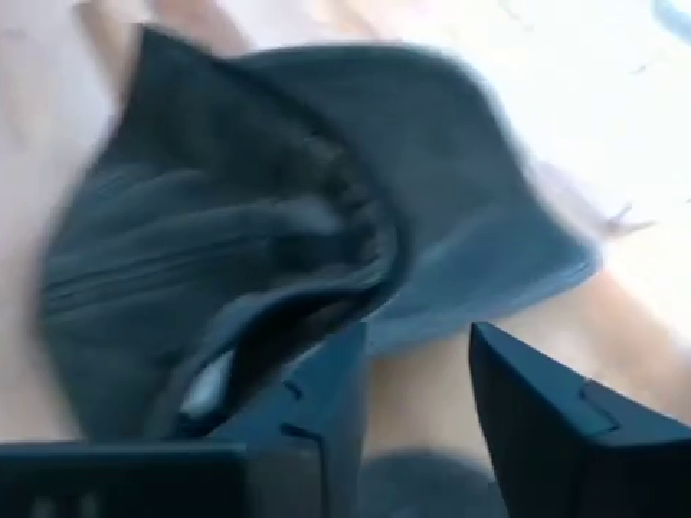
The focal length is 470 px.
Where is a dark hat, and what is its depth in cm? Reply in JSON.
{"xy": [304, 200], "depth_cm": 21.7}
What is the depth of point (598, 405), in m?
0.067
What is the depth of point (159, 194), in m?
0.228
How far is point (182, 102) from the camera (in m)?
0.244
